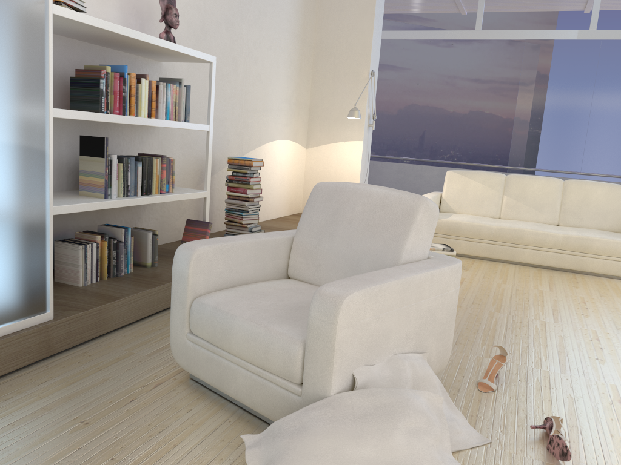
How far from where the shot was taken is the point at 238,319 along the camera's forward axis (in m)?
2.00

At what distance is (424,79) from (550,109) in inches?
230

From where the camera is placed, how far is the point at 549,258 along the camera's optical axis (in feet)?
16.8

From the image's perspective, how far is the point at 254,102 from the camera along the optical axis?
17.1 feet

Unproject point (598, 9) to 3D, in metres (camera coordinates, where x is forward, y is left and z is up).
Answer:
(7.41, -3.97, 3.08)

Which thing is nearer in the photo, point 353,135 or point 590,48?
point 353,135

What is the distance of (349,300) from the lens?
1.70 metres

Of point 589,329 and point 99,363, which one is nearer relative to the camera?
point 99,363

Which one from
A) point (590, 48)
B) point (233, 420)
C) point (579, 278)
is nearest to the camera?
point (233, 420)

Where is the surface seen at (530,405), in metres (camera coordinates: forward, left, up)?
(2.28, -0.94, -0.73)

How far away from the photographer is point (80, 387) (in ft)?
7.00

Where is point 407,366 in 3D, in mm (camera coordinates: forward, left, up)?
(1933, -348, -483)

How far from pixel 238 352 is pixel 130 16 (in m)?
2.58

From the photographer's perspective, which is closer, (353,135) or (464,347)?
(464,347)

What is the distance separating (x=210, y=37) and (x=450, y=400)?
3489 millimetres

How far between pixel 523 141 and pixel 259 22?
4715mm

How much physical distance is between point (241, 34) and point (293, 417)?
398cm

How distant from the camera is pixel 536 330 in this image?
3294 mm

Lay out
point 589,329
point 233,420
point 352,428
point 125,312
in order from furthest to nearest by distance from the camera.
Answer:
point 589,329
point 125,312
point 233,420
point 352,428

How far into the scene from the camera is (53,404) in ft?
6.53

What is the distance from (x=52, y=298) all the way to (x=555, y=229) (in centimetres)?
455

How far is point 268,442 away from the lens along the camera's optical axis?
1.63 m

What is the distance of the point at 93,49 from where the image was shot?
327 centimetres
